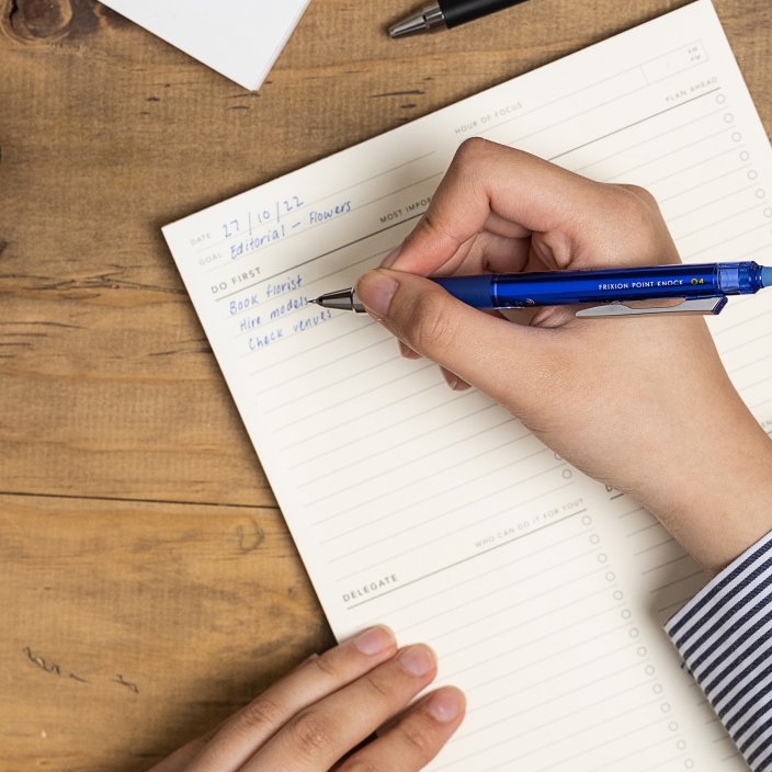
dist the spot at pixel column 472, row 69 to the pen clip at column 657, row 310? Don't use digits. Thirteen centimetres.
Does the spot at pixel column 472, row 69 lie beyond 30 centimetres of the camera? Yep.
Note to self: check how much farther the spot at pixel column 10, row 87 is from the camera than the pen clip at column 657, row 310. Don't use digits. Nine centimetres.
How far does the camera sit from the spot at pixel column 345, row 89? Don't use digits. Fifty-two centimetres.
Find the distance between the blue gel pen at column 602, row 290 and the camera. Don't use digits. Forty-five centimetres.
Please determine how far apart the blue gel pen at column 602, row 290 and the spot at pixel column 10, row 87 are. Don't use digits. Twenty-two centimetres.
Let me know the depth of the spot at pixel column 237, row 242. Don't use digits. Fifty-two centimetres.
